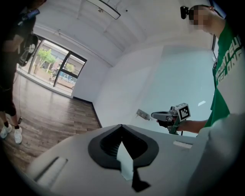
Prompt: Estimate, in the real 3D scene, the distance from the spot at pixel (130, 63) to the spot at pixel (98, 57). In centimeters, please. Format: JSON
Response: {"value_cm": 162.4}

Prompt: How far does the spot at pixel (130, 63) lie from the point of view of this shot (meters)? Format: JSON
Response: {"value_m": 1.459}

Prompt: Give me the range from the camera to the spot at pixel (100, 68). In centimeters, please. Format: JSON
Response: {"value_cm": 234.5}

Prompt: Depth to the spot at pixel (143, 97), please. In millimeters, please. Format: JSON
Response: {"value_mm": 833}

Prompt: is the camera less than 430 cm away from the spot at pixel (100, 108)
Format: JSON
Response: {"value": true}

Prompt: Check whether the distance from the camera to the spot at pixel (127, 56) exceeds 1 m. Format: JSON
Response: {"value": true}

